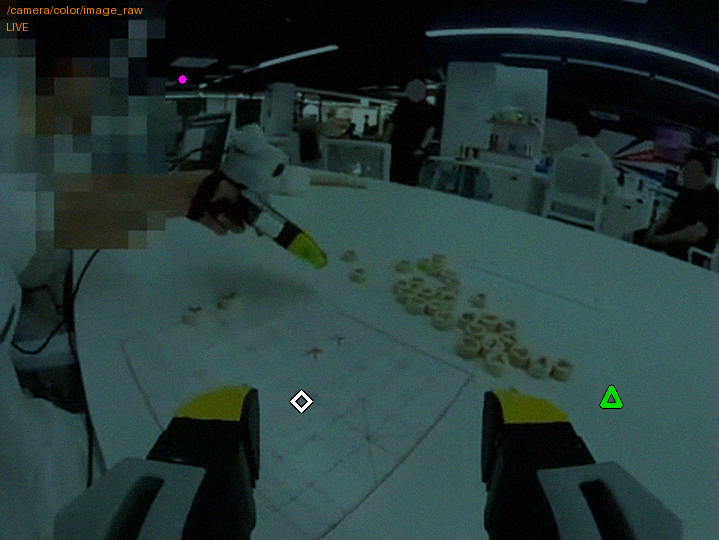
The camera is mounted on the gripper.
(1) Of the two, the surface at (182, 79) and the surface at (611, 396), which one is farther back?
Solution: The surface at (182, 79).
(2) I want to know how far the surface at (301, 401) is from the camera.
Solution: 10.3 in.
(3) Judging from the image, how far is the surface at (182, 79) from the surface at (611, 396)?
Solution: 257.8 in.
